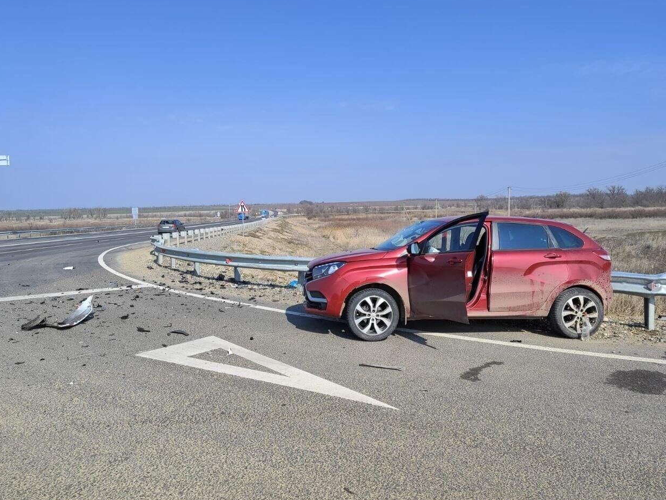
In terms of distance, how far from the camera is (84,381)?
519 centimetres

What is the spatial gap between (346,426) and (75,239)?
34919mm

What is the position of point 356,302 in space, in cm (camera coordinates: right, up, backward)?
(31, -71, -678)

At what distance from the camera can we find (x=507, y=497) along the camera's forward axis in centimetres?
308

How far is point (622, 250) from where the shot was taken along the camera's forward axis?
23.3m

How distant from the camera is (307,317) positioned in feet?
27.0

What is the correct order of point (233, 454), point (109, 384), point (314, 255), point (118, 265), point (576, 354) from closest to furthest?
point (233, 454) < point (109, 384) < point (576, 354) < point (118, 265) < point (314, 255)

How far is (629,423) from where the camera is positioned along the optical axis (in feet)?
13.7

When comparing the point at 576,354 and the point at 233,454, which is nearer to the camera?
the point at 233,454

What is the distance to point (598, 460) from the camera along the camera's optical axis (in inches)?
140

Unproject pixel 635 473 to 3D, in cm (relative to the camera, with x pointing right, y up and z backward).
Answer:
(205, -151, -336)

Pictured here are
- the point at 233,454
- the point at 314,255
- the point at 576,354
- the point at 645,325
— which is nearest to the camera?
the point at 233,454

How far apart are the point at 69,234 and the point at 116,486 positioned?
43.6 meters

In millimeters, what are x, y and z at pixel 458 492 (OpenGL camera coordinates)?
(791, -1524, -3127)

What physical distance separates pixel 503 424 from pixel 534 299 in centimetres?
302

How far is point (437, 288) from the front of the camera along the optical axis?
254 inches

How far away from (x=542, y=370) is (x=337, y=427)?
2.71m

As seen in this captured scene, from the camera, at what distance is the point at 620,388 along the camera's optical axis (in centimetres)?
495

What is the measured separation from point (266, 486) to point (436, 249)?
4440 mm

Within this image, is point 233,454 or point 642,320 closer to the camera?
point 233,454

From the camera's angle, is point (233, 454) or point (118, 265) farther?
point (118, 265)

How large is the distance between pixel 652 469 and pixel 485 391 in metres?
1.61

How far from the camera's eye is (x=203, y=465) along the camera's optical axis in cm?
346
